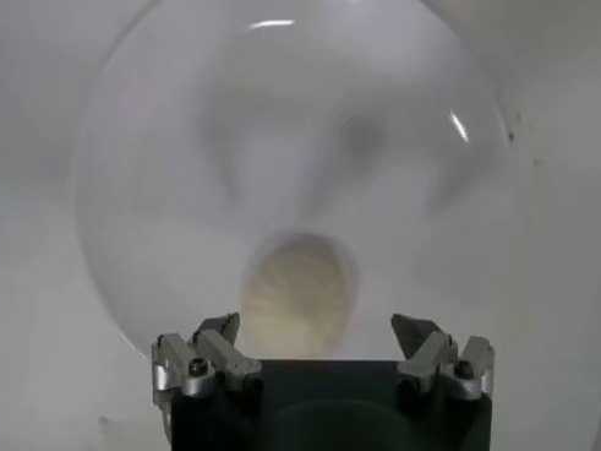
| pixel column 34, row 282 distance from lens | 30.2 cm |
| pixel column 34, row 356 camera range | 30.6 cm |
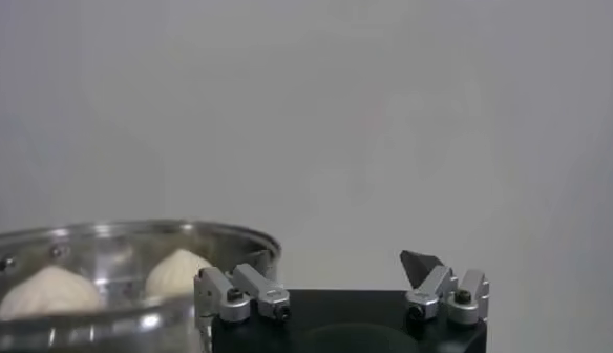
| pixel column 141, row 110 distance from lens | 60.7 cm |
| pixel column 597, row 337 camera range | 46.7 cm |
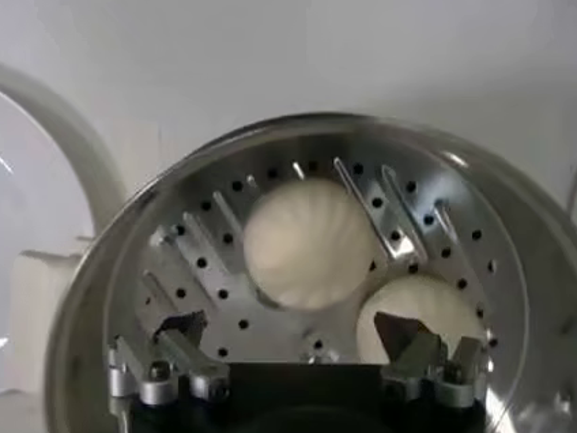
| pixel column 498, row 41 distance from lens | 41.3 cm |
| pixel column 500, row 85 camera range | 42.0 cm |
